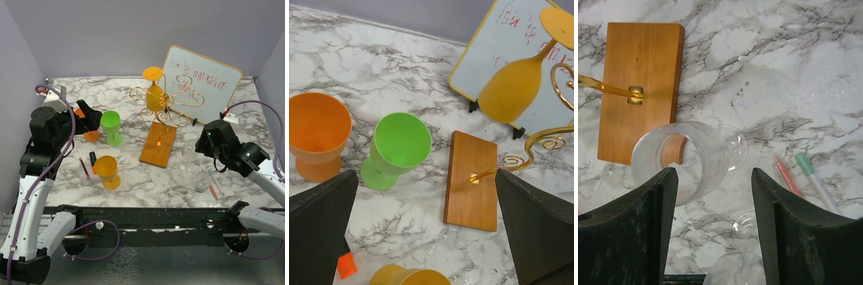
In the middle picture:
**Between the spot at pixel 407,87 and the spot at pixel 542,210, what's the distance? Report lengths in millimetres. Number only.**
520

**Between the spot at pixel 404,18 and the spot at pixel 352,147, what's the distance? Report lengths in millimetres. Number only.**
386

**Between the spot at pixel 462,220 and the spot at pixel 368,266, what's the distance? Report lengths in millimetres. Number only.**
192

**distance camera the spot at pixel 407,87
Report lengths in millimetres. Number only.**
569

